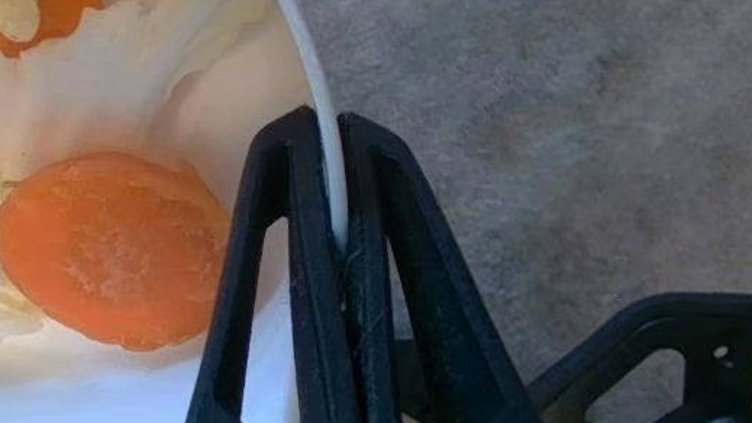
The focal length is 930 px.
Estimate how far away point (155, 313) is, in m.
0.159
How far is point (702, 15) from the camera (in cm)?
71.3
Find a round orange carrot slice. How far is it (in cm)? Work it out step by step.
Pixel: (80, 233)
Endpoints: (88, 337), (126, 155)
Span in pixels = √((126 − 88)² + (337 − 155)²) = 186 px
Actual span ≈ 3.2 cm
Distance from the camera = focal length × actual span / span in pixels = 930 × 3.2 / 186 = 16.0 cm
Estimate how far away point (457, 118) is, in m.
0.766
